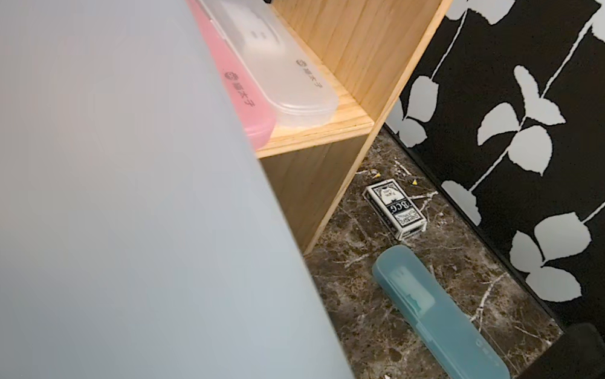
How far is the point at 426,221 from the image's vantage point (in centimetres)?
63.3

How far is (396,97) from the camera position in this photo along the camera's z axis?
1.221 feet

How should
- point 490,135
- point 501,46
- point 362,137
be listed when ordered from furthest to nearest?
point 490,135
point 501,46
point 362,137

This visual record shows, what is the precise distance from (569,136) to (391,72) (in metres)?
0.44

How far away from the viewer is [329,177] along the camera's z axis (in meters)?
0.46

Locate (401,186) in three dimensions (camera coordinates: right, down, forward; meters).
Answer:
(0.174, -0.007, 0.693)

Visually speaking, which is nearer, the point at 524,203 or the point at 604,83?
the point at 604,83

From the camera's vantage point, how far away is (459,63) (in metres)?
0.73

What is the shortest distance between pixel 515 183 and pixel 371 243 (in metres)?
0.32

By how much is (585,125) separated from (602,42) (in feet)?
0.39

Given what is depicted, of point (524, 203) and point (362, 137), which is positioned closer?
point (362, 137)

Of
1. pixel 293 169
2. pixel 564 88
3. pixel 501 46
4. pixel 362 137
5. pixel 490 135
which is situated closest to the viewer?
pixel 362 137

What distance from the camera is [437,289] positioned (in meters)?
0.55

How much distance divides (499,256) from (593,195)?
0.18 metres

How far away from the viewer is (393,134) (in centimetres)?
82.2

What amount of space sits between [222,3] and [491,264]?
0.54 metres

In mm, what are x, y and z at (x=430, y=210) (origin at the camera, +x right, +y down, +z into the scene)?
(221, 33, 674)

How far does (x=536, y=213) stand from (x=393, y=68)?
19.12 inches

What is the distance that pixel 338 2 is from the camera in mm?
394

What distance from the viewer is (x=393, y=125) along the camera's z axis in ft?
2.87

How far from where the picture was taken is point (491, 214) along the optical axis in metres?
0.74

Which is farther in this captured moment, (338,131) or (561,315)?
(561,315)

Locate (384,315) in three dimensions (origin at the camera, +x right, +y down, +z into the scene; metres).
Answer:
(0.107, 0.149, 0.512)
